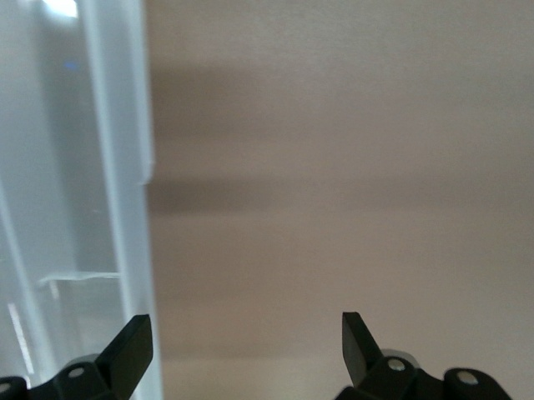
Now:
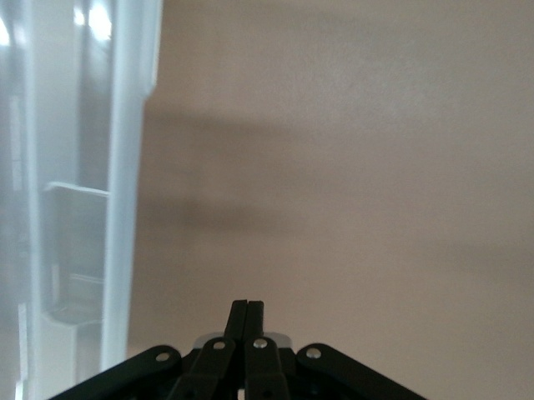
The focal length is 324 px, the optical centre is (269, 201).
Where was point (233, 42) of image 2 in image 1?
[198, 45]
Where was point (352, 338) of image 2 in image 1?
hidden
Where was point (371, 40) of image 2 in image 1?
[349, 26]
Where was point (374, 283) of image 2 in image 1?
[372, 266]
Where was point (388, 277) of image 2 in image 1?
[385, 259]
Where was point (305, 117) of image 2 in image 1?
[288, 117]
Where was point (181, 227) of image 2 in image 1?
[173, 246]
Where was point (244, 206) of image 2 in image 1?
[236, 215]
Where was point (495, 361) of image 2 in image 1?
[483, 312]
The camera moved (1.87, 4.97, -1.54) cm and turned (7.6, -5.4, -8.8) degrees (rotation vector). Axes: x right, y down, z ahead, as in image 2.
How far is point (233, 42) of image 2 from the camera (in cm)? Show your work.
In image 1: (198, 45)
Lens distortion: small
Corrected for the turn = (198, 45) rotated by (-7.6, 5.4, 8.8) degrees = (252, 90)
Disparity in y = 90 - 42 = 48 px
Pixels from centre = 90 - 201 = -111 px
Depth = (focal length * move down - pixels from centre * move ahead) / disparity = (324 * 4.97 - (-111) * (-1.54)) / 48 = (1610.28 - 170.94) / 48 = 1439.34 / 48 = 30.0 cm
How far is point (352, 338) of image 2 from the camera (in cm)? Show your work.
In image 1: hidden, so can't triangulate
Depth ~ 38.0 cm
